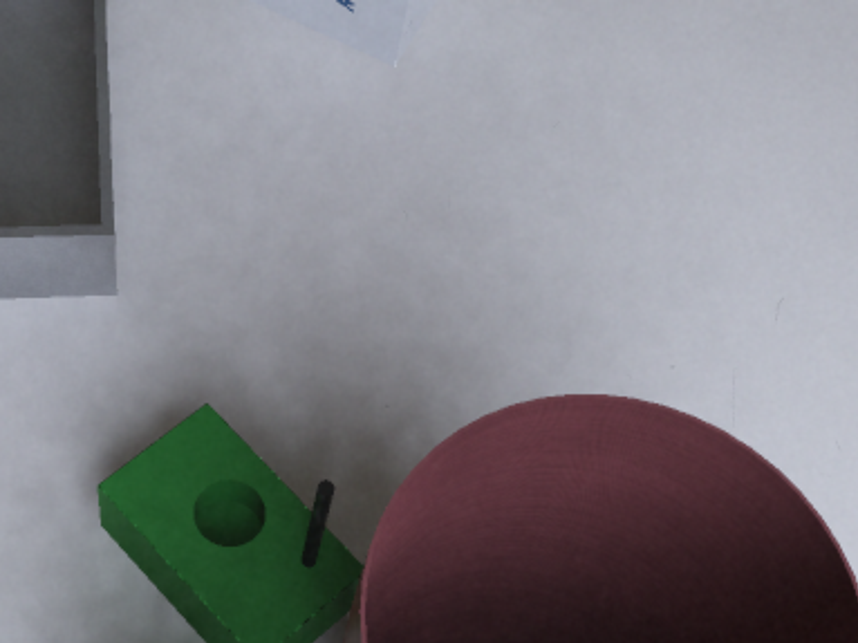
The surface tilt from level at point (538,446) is 89 deg.
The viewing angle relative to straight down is 32 deg.
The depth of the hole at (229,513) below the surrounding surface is 1.6 centimeters.
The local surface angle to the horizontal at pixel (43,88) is 0 deg.
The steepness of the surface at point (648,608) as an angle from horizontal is 87 deg.
